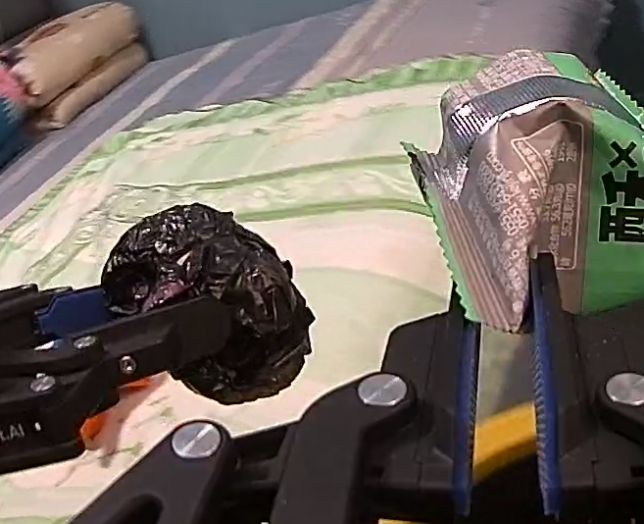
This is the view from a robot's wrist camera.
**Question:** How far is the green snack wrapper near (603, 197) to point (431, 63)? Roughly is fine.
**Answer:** 92cm

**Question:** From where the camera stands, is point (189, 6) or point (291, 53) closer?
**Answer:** Point (291, 53)

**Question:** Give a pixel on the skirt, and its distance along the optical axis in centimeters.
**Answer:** Not in frame

